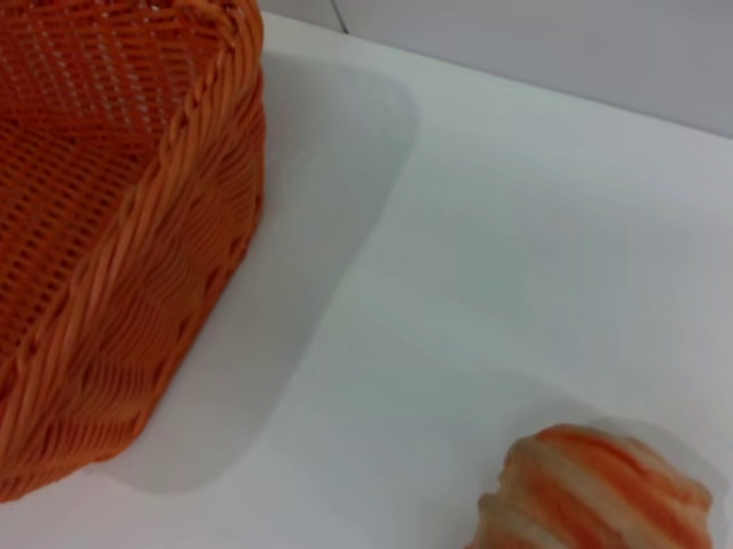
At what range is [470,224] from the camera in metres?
0.277

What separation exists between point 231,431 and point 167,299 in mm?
59

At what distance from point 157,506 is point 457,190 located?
0.170 m

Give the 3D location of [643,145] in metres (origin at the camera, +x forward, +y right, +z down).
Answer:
(0.270, 0.104, -0.050)

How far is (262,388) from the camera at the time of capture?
0.272 m

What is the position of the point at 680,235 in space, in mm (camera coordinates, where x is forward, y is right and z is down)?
(250, 109, -15)

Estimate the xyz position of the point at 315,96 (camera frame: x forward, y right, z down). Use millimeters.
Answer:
(332, -28, -86)

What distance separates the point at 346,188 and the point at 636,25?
5.07 inches

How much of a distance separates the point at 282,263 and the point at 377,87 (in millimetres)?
96

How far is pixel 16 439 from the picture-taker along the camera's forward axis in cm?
18.3

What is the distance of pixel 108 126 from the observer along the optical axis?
0.334m

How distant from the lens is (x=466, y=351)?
10.00 inches

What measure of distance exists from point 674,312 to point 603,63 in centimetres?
9.9

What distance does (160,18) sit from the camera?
267 mm

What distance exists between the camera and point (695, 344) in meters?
0.232

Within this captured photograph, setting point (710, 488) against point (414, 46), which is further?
point (414, 46)

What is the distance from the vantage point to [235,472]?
0.260 m

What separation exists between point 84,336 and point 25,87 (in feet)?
0.694

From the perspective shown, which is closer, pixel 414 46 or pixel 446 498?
pixel 446 498

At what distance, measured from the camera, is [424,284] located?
0.271 m
